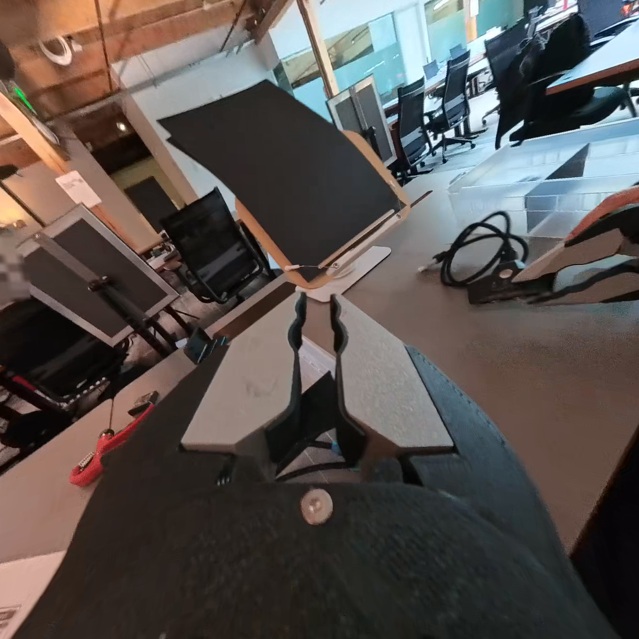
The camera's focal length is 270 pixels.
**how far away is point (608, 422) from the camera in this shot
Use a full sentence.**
Point (608, 422) is at a depth of 9.4 inches.

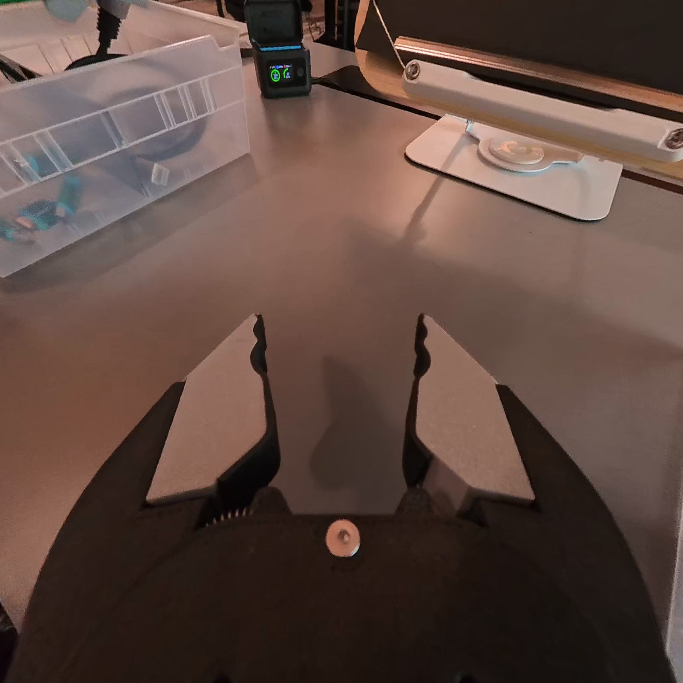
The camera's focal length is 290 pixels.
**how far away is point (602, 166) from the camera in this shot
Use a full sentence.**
Point (602, 166) is at a depth of 13.3 inches.

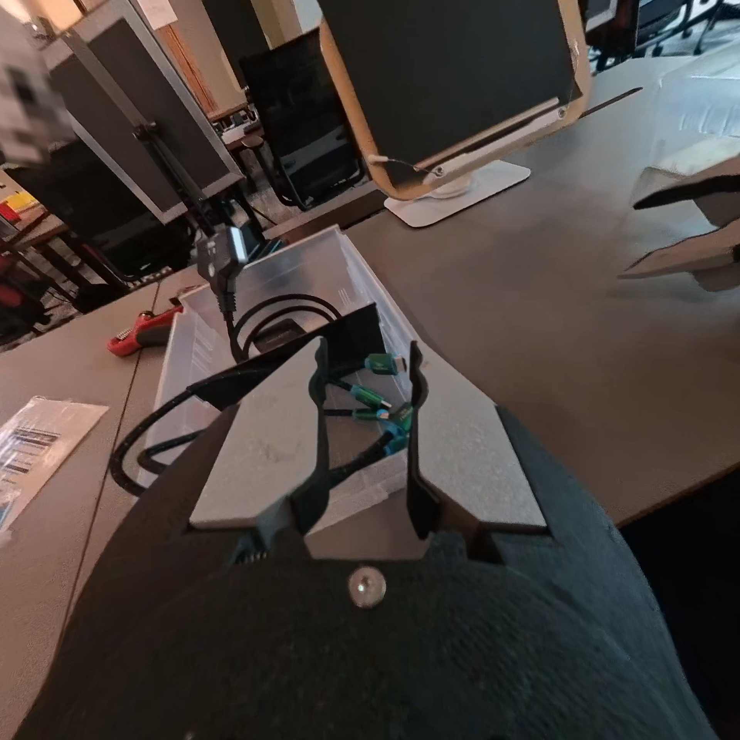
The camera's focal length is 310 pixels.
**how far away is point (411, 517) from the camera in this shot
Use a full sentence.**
Point (411, 517) is at a depth of 3.1 inches.

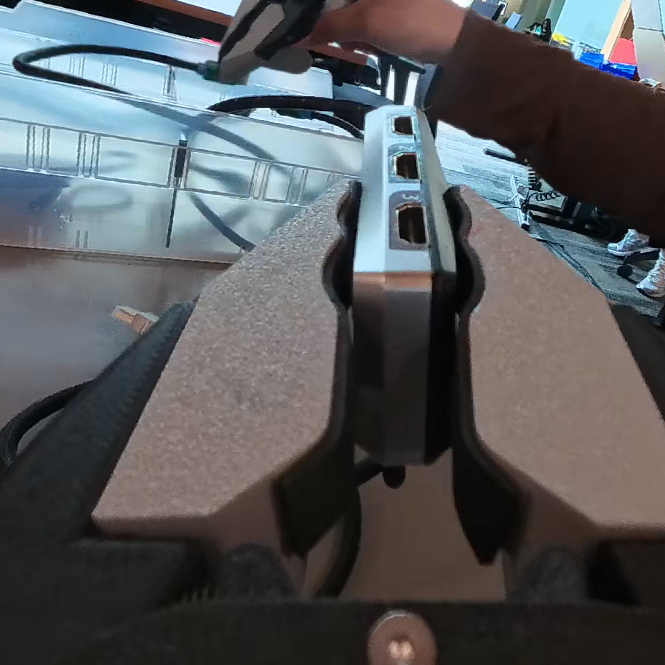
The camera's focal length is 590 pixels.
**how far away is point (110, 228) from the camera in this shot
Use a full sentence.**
Point (110, 228) is at a depth of 14.1 inches.

